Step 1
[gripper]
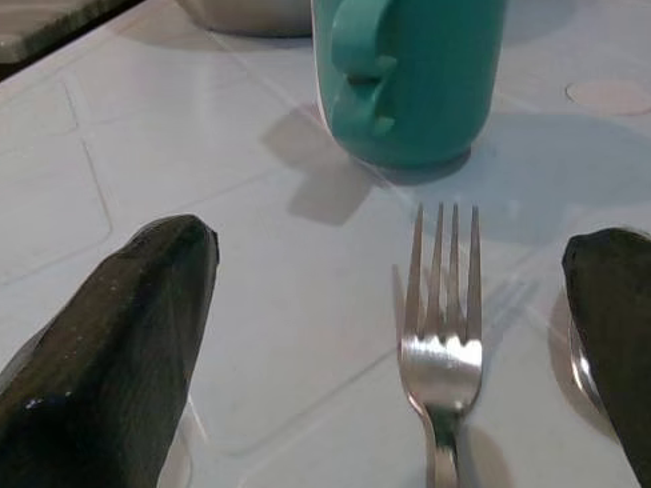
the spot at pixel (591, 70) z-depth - 32.7 centimetres
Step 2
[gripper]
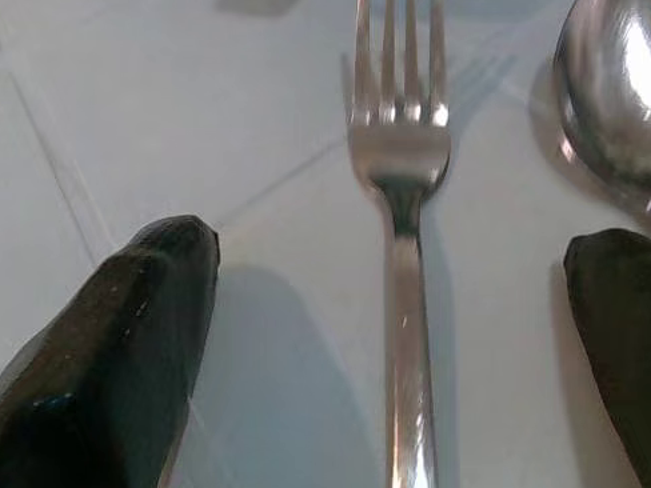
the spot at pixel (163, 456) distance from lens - 8.2 centimetres
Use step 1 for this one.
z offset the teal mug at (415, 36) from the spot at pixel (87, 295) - 11.1 centimetres
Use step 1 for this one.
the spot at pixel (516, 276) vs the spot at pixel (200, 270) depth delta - 9.5 centimetres
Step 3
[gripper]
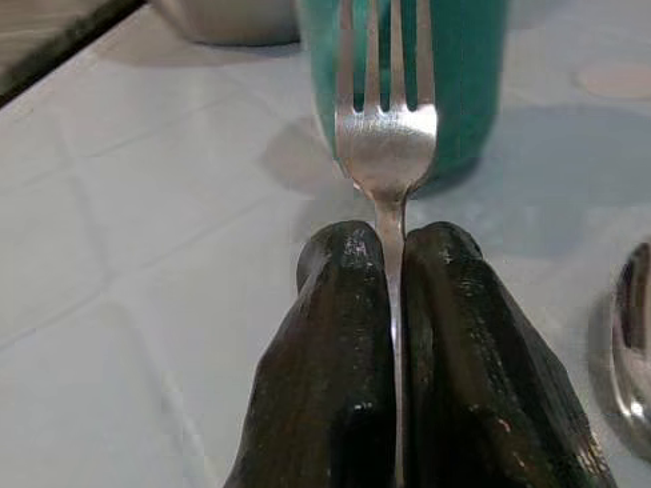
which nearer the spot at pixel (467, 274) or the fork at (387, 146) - the spot at pixel (467, 274)
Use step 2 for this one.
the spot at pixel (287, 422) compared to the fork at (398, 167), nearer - the spot at pixel (287, 422)
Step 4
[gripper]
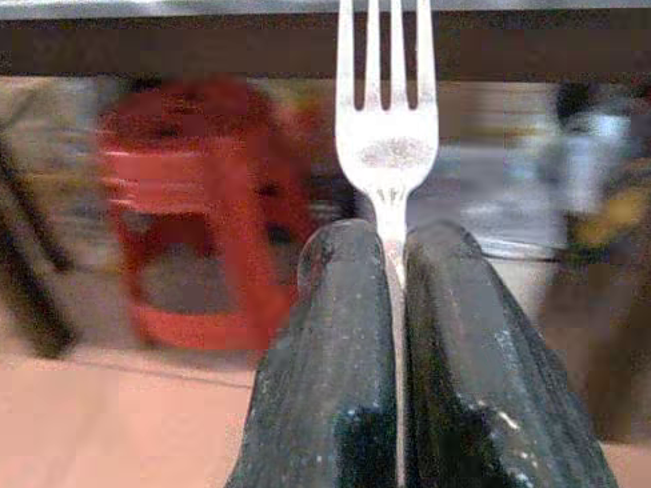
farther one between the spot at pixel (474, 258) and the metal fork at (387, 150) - the metal fork at (387, 150)
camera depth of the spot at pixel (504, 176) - 103.1 centimetres
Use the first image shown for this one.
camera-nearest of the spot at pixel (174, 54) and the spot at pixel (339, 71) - the spot at pixel (339, 71)
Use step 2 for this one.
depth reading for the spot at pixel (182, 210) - 12.2 centimetres
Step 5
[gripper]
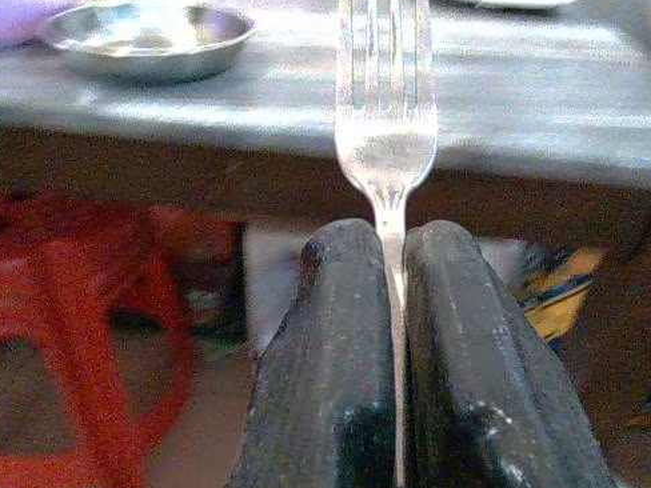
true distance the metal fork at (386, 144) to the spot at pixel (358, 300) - 6.2 centimetres
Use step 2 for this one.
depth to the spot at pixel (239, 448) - 8.9 centimetres
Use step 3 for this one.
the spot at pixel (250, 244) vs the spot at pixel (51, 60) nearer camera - the spot at pixel (250, 244)
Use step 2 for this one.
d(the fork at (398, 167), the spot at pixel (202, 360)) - 5.9 centimetres
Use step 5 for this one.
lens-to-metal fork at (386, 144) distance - 12.4 centimetres
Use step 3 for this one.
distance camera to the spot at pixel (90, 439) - 15.3 centimetres
